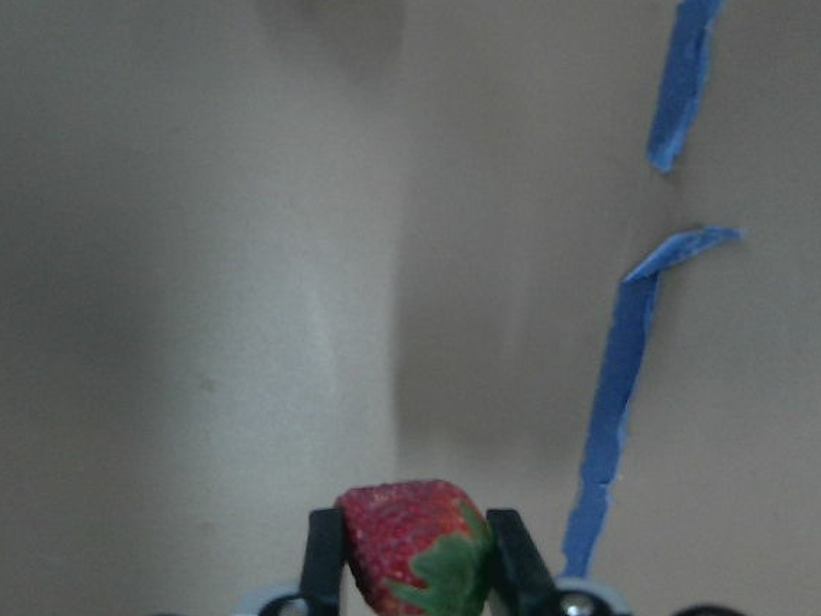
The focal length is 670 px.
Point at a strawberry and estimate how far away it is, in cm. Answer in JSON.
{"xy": [417, 538], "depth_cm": 13.5}
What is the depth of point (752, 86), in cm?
15.2
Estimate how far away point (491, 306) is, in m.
0.17
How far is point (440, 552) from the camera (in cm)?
13.3
